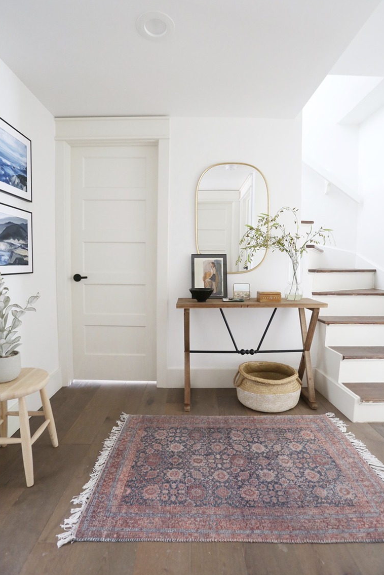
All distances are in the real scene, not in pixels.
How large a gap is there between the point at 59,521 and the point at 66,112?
271 cm

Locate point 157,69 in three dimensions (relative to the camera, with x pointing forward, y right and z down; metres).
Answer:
(1.97, -0.22, -1.37)

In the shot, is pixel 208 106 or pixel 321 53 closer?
pixel 321 53

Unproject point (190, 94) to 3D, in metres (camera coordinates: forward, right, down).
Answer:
(2.28, -0.01, -1.40)

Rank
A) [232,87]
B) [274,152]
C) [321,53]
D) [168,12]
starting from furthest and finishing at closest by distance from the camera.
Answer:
[274,152] → [232,87] → [321,53] → [168,12]

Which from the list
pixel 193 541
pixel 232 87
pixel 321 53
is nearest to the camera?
pixel 193 541

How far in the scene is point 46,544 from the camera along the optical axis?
48.5 inches

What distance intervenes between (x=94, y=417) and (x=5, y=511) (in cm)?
86

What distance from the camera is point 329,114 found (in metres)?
3.64

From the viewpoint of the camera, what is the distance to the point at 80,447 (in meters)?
1.87

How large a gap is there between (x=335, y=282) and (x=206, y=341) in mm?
1531

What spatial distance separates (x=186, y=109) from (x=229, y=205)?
0.83 m

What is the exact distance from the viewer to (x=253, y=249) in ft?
8.68

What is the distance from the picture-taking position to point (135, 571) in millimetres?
1130

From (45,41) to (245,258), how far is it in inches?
76.1

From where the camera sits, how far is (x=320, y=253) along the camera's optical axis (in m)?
3.67

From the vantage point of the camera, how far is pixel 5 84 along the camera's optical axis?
1.94 m

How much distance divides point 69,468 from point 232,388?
1495mm

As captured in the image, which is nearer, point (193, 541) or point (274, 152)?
point (193, 541)

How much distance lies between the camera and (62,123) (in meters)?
2.59

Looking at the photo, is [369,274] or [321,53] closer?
[321,53]

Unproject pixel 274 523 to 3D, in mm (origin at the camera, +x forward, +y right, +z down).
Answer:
(1331, 347, 985)

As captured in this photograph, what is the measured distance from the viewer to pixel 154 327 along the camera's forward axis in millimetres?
2817
